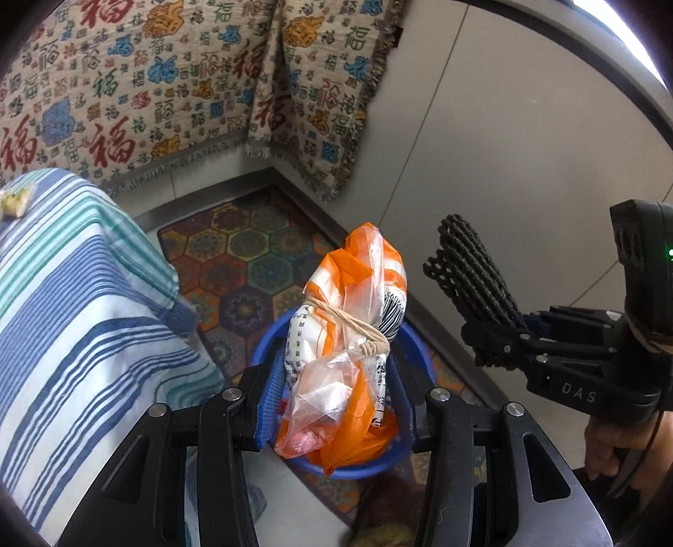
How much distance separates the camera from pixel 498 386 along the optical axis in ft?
1.686

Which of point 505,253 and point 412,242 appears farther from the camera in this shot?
point 412,242

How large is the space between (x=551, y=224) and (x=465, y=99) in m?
0.246

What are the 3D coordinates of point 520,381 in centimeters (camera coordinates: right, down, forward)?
(43.5, 23.9, 46.0)

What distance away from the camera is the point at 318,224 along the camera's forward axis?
0.825 meters

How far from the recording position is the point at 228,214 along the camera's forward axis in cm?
78.3

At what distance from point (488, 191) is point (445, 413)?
0.424m

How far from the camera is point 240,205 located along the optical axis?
822 millimetres

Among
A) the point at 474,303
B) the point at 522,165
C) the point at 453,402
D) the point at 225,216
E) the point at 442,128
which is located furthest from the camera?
the point at 225,216

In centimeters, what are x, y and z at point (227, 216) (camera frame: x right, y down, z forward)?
(-34.1, -20.0, 77.7)

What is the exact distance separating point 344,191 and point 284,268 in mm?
260

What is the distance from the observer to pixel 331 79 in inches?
16.33

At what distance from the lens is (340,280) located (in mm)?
117

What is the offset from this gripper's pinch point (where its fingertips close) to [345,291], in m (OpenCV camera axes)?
(0.006, -0.029, -0.016)

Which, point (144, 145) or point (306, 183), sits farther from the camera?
point (306, 183)

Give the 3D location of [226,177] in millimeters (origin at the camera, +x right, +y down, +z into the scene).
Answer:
(-338, -321, 732)

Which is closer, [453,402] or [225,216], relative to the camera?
[453,402]

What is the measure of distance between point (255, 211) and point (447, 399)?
84.4 centimetres

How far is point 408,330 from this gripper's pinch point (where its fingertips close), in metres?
0.271

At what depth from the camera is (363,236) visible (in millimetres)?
125

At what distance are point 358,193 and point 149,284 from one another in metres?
0.489

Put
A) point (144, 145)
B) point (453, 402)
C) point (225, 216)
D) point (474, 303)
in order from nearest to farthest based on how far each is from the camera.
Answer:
point (453, 402) → point (474, 303) → point (144, 145) → point (225, 216)

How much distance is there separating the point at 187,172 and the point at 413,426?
77.5 cm

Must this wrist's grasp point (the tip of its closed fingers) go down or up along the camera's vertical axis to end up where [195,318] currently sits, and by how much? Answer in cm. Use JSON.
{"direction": "down", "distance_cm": 3.4}

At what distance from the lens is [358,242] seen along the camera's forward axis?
0.123 meters

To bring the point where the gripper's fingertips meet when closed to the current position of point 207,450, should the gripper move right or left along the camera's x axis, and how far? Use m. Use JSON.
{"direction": "left", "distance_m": 0.032}

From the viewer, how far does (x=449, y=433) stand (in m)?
0.057
